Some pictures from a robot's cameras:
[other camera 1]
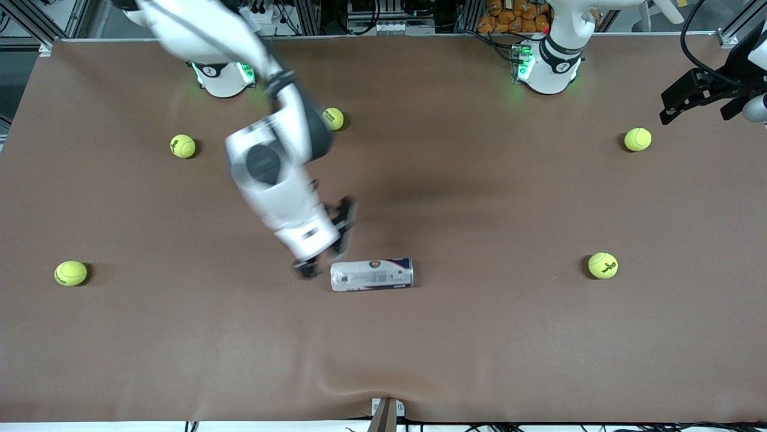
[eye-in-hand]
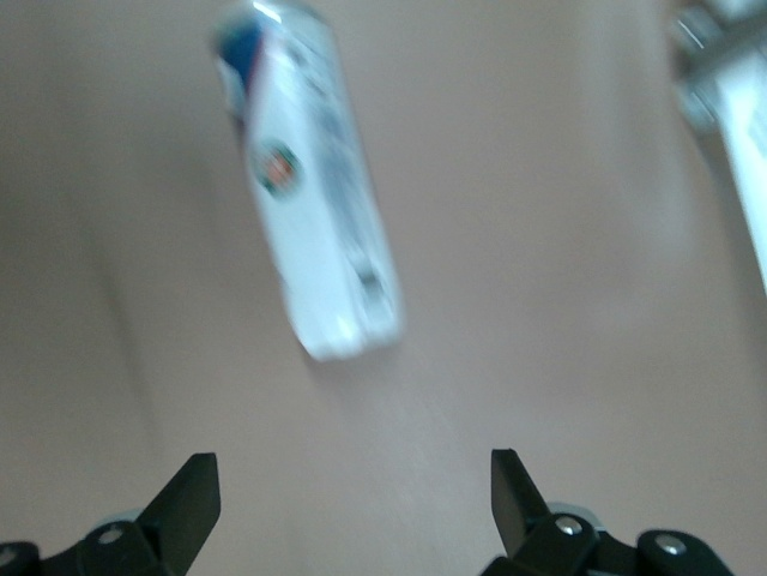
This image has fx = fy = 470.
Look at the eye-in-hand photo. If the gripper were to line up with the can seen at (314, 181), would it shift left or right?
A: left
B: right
A
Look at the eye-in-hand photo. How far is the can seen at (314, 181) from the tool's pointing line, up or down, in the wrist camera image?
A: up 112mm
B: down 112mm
A
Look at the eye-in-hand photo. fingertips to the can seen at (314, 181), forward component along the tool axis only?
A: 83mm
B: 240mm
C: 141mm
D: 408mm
C
